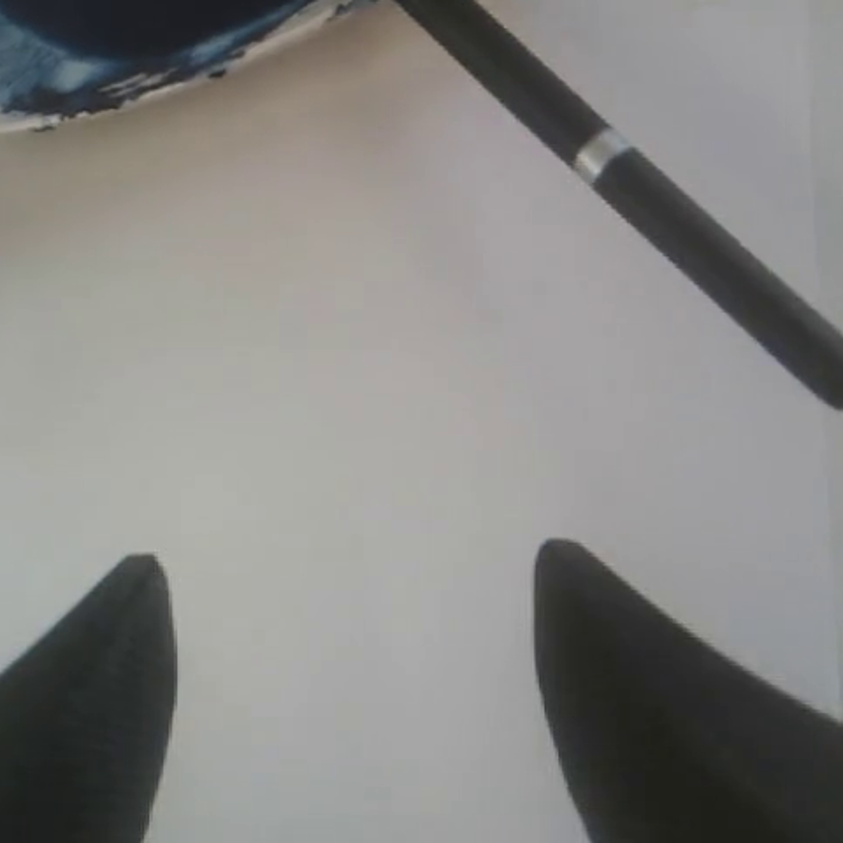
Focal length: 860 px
**Question:** Side of the brush handle at (810, 346) with respect to the end effector: left or right?
**Answer:** The brush handle at (810, 346)? right.

**Question:** I'd like the distance from the camera to the brush handle at (810, 346).
**Answer:** It's about 130 mm away.

